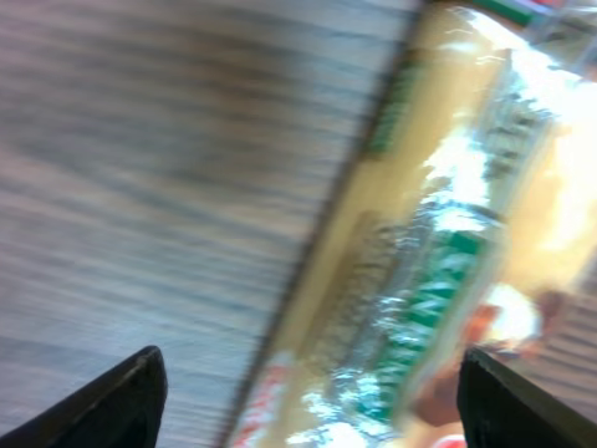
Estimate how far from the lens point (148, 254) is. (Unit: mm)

Roughly 143 millimeters from the viewpoint.

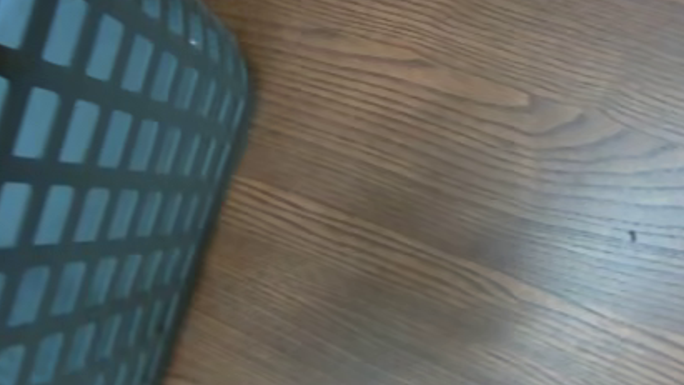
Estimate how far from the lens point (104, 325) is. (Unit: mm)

Roughly 318 millimeters from the viewpoint.

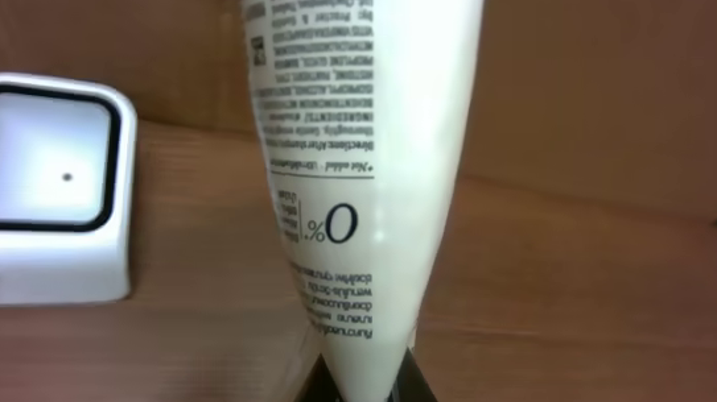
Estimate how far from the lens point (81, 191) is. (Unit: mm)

Roughly 251 millimeters from the viewpoint.

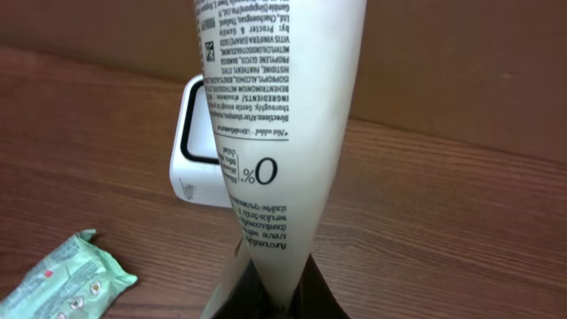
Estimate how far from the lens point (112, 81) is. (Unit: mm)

Roughly 399 millimeters from the viewpoint.

